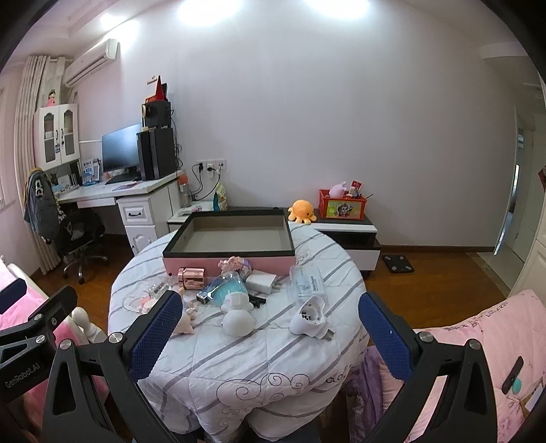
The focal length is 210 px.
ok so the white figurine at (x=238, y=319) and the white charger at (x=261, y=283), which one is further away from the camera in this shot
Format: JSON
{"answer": "white charger"}
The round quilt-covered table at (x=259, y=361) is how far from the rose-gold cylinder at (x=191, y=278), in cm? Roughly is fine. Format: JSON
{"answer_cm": 20}
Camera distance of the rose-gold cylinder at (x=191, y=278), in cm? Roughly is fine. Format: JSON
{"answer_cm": 38}
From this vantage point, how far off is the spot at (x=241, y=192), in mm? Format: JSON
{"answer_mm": 1663}
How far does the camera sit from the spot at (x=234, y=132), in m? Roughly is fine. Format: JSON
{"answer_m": 1.46}
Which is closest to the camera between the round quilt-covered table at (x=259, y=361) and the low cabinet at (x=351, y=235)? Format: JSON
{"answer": "round quilt-covered table"}
